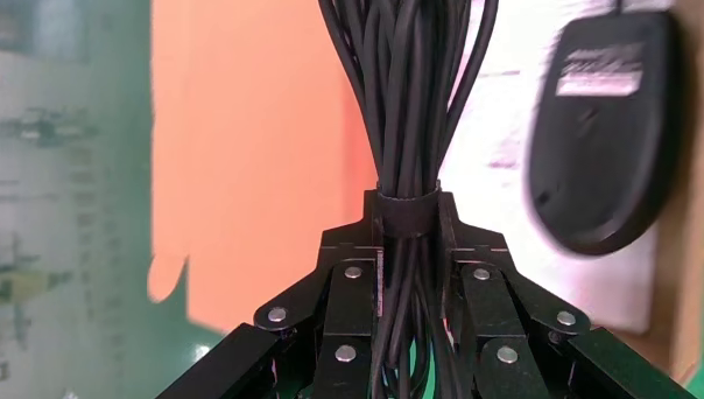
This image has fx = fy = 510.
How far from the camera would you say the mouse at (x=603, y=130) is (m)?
Its depth is about 0.204 m.
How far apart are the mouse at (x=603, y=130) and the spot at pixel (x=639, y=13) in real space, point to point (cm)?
roughly 4.8 cm
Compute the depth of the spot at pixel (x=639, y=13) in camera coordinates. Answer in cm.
The depth is 19.5 cm.
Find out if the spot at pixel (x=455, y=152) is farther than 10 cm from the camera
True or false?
True
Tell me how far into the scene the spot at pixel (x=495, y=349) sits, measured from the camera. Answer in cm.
It's roughly 9.3 cm from the lens.
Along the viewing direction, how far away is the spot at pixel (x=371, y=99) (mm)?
Roughly 143 mm from the viewpoint.
